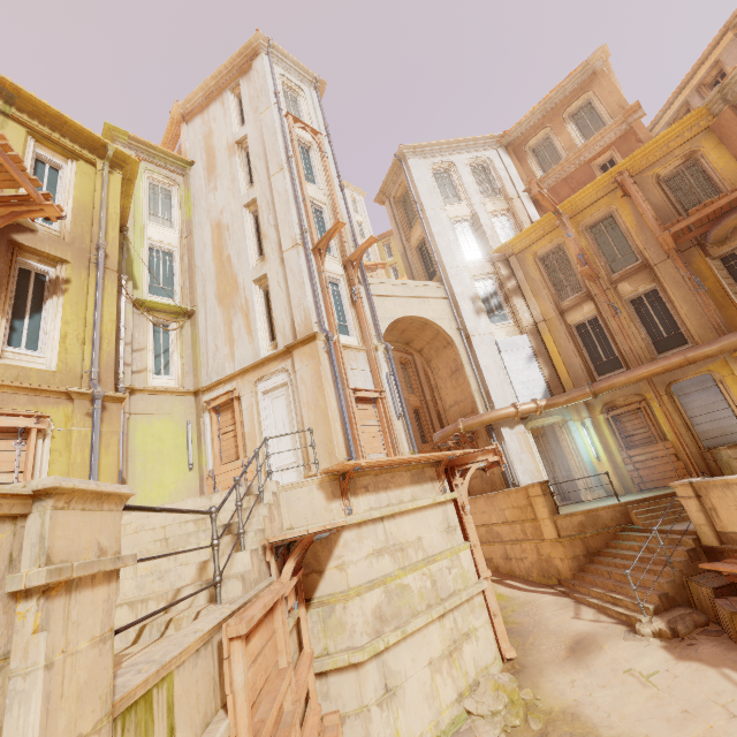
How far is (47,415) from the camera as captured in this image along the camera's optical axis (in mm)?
7891

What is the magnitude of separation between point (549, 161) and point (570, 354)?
38.2ft

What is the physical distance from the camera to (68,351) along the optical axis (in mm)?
9000

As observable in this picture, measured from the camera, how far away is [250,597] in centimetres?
428

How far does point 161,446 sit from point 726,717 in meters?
14.7

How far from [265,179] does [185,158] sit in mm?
5844

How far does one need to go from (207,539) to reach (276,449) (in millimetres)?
6225

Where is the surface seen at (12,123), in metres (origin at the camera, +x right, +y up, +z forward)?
(-9.60, 6.59, 9.93)

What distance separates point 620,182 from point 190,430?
18.6 metres

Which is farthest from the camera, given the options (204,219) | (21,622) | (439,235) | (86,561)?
(439,235)

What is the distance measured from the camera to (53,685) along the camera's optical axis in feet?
5.07

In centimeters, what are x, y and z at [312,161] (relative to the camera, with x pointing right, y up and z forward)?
(-263, 974, 1736)

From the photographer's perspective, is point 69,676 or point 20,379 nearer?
point 69,676

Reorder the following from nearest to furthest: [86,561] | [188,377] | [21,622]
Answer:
[21,622] < [86,561] < [188,377]

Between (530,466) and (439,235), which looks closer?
(530,466)

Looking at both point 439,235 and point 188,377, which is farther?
point 439,235

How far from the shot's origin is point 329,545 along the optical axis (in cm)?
723

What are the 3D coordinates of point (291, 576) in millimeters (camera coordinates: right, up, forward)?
(-1262, -3426, 6074)

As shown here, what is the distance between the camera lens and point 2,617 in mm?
1493

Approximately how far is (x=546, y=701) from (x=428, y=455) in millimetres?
5300

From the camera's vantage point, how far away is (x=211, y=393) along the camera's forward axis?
1368 centimetres

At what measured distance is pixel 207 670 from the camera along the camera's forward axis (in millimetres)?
3023

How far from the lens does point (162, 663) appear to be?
2.35 metres
